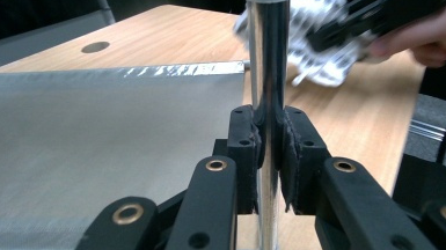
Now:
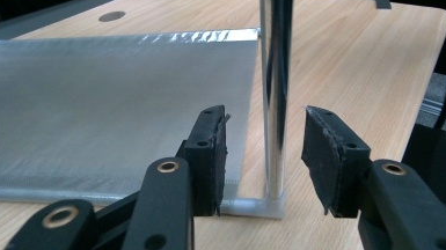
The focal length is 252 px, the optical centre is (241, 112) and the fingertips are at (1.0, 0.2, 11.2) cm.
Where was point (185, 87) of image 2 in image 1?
[171, 126]
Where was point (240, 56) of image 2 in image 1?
[227, 90]
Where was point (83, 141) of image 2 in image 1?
[64, 189]
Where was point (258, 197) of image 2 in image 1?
[252, 248]
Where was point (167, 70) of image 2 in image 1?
[152, 106]
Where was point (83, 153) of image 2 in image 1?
[64, 202]
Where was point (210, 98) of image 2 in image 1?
[198, 137]
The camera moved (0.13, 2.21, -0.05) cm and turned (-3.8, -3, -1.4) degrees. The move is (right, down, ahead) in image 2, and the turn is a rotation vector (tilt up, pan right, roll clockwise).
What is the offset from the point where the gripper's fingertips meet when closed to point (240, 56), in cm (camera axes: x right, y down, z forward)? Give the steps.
In image 1: (227, 90)
Lens distortion: small
Without the rotation = (227, 90) rotated by (3.8, 3, 1.4) degrees = (241, 73)
Shift in y = 73 − 56 = 17 px
Pixels from centre = 73 − 112 = -39 px
Depth = (focal length × move down − pixels from centre × move ahead) / shift = (252 × 2.21 − (-39) × (-0.05)) / 17 = (556.92 − 1.95) / 17 = 554.97 / 17 = 32.6 cm
Right of the camera = (x − centre x) × depth / focal length = (240 − 241) × 32.6 / 252 = -0.1 cm
Down from the camera = (y − centre y) × depth / focal length = (56 − 112) × 32.6 / 252 = -7.2 cm
Offset = (right, down, depth) − fingertips = (-0.1, -7.2, 32.6) − (1.0, 0.2, 11.2) = (-1.1, -7.4, 21.4) cm
Between the fingers? no
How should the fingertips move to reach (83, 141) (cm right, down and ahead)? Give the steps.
In image 1: (64, 189)
Lens distortion: small
Without the rotation = (64, 189) rotated by (3.8, 3, 1.4) degrees = (84, 165)
Shift in y = 165 − 141 = 24 px
Pixels from centre = 165 − 112 = 53 px
Depth = (focal length × move down − pixels from centre × move ahead) / shift = (252 × 2.21 − 53 × (-0.05)) / 24 = (556.92 − (-2.65)) / 24 = 559.57 / 24 = 23.3 cm
Right of the camera = (x − centre x) × depth / focal length = (83 − 241) × 23.3 / 252 = -14.6 cm
Down from the camera = (y − centre y) × depth / focal length = (141 − 112) × 23.3 / 252 = 2.7 cm
Offset = (right, down, depth) − fingertips = (-14.6, 2.7, 23.3) − (1.0, 0.2, 11.2) = (-15.6, 2.5, 12.1) cm
Between the fingers? no
